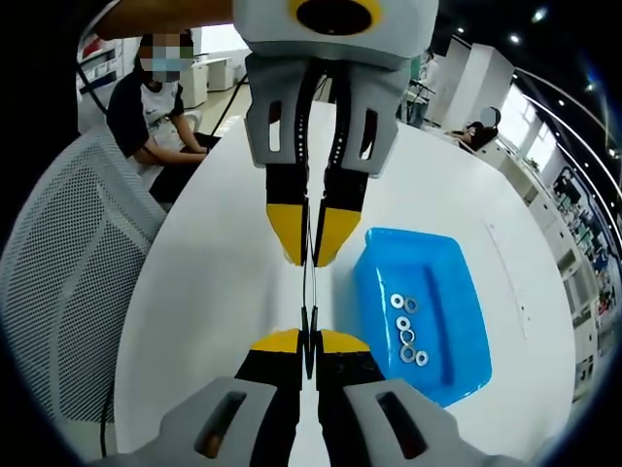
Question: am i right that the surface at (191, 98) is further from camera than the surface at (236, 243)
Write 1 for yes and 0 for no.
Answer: 1

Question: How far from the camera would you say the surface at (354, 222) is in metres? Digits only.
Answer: 0.117

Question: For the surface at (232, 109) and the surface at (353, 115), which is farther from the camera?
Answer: surface at (232, 109)

